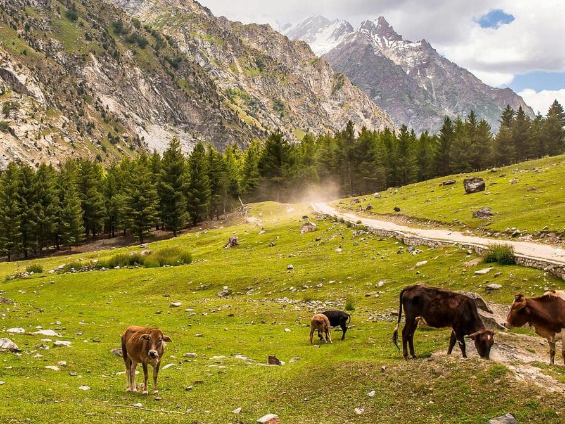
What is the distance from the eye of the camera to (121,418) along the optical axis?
13.0 m

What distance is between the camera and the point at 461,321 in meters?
18.0

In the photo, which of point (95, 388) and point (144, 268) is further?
point (144, 268)

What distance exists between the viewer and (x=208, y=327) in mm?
29964

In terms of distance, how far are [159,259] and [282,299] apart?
26664 millimetres

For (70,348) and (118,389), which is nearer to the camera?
(118,389)

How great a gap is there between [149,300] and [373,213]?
156 feet

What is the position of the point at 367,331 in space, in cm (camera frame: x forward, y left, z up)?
(2674, -393, -596)

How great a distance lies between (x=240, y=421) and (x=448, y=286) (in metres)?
23.6

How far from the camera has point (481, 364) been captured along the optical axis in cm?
1609

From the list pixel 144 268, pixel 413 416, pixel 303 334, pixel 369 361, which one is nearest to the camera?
pixel 413 416

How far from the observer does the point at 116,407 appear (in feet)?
46.7

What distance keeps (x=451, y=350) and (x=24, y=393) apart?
13.8 meters

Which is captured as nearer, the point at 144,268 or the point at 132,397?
the point at 132,397

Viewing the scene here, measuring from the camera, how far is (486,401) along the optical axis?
47.9 ft

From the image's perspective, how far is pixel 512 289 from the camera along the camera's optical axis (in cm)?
3248

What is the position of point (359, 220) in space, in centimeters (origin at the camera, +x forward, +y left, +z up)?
(7018, -954, -111)

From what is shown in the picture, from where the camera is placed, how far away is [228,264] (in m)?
52.3

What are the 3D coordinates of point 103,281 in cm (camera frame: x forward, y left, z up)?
(4829, 1823, -712)

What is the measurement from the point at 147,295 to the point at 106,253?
116ft

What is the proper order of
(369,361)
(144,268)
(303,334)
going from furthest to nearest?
1. (144,268)
2. (303,334)
3. (369,361)

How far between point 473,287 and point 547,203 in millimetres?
35401

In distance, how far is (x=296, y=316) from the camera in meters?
32.5
